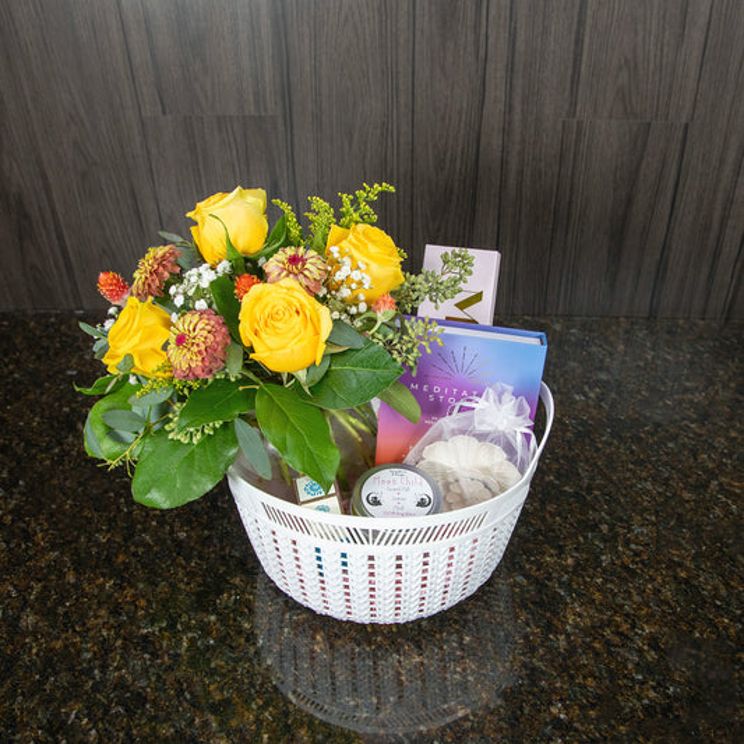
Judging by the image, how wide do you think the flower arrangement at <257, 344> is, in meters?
Best guess: 0.284m.
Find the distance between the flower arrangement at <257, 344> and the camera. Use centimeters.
The flower arrangement at <257, 344> sits about 59.6cm away.
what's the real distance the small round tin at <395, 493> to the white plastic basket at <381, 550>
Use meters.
They're about 0.052m apart.
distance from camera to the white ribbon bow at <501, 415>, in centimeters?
About 71.6cm.
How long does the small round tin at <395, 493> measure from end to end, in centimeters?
It measures roughly 6.3cm.
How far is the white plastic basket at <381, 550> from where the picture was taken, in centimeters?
64.4cm.
